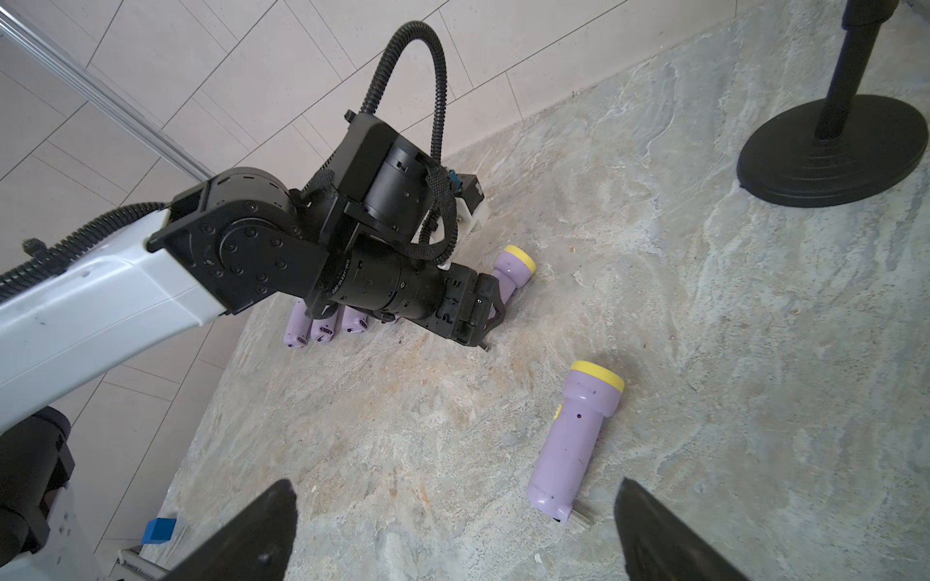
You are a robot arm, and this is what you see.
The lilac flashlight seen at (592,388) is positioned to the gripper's right.
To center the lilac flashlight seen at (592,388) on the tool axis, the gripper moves 4.7 inches right and 3.6 inches down.
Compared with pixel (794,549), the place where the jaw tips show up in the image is higher.
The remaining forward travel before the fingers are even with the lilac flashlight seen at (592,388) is 6.2 inches.
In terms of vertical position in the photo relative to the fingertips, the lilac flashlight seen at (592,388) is further up.
